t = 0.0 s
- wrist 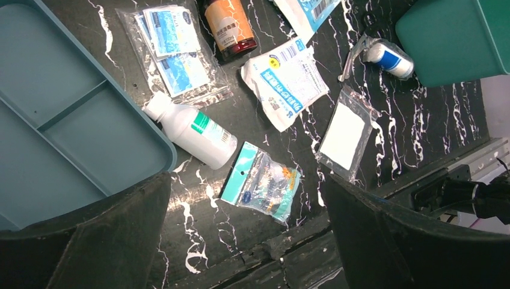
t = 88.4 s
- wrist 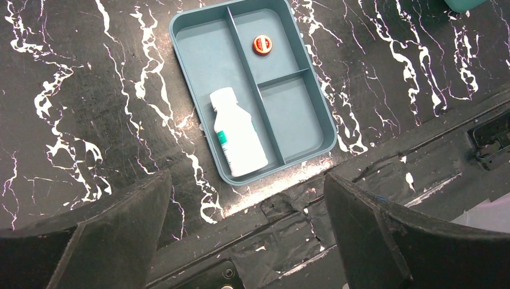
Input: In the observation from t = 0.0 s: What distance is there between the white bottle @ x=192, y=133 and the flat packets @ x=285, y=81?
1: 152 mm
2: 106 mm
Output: 1: 152 mm
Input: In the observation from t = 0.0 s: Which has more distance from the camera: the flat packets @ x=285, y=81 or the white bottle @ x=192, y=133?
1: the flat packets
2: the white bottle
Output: 1: the flat packets
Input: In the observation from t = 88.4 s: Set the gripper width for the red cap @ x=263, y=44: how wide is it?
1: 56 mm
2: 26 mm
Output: 2: 26 mm
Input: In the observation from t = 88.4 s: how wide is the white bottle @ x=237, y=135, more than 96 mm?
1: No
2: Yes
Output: 1: No
